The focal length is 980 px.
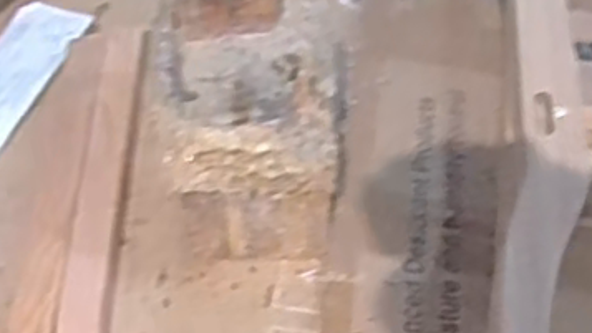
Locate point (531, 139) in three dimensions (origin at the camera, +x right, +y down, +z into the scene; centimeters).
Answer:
(16.3, -1.8, 68.7)

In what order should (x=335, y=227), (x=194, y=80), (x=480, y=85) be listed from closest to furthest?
(x=194, y=80)
(x=335, y=227)
(x=480, y=85)

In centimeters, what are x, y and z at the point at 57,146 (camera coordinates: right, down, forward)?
(-18.8, -1.6, 76.2)

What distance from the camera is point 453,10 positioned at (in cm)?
85.5

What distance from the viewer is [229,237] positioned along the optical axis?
69.9cm

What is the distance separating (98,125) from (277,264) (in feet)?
0.598

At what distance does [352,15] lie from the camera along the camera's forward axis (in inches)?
34.68

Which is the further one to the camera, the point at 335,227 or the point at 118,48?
the point at 118,48

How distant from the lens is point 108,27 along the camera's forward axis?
2.838 ft

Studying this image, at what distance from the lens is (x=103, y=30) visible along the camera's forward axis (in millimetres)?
860

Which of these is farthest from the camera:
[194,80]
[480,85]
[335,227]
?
[480,85]

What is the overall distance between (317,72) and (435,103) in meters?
0.181

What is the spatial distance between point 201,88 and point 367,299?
0.188 m

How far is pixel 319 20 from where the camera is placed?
0.683 meters

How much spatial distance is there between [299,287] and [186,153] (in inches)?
5.86

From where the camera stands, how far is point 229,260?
0.720 metres

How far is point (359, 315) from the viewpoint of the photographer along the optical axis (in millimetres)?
677

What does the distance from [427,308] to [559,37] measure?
23.4 cm

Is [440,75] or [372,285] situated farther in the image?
[440,75]

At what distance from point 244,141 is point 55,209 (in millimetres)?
202

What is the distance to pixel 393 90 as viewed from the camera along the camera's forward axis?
0.810m

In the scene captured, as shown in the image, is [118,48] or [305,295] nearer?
[305,295]

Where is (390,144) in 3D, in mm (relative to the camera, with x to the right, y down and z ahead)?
(74, -17, 777)
